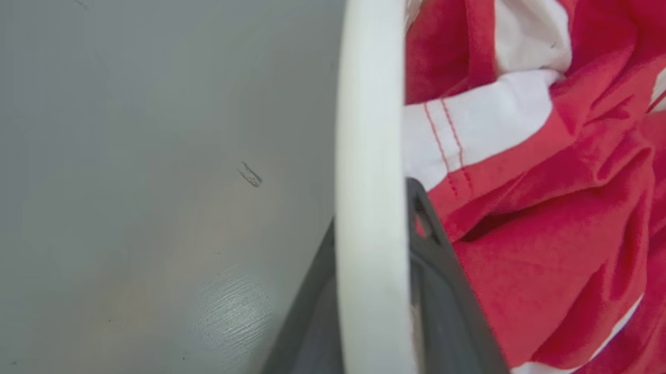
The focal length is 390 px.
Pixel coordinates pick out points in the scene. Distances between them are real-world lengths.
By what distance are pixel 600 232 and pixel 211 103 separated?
255mm

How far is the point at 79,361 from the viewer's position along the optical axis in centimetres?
26.9

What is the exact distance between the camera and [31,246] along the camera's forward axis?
295mm

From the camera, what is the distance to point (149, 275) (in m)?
0.280

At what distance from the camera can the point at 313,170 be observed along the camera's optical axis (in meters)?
0.293

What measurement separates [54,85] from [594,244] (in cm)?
34.3

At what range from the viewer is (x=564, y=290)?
0.137 m

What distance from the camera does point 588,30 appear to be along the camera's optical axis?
0.439 feet

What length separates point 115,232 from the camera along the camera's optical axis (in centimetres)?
29.4

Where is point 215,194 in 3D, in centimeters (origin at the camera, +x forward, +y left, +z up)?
(29.1, 8.6, -0.5)

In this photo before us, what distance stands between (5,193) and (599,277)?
0.372 meters

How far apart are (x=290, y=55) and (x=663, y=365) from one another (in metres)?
0.284

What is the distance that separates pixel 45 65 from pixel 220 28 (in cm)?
12.6

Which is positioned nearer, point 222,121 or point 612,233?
point 612,233

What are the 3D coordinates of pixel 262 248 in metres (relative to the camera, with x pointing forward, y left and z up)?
(0.281, 0.049, -0.043)

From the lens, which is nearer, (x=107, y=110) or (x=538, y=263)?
(x=538, y=263)

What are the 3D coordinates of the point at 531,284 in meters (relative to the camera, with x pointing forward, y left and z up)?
(0.135, -0.073, -0.036)

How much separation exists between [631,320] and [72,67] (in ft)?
1.213

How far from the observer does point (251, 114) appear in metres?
0.288

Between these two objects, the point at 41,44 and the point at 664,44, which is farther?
the point at 41,44

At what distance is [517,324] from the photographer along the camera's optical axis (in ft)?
0.452
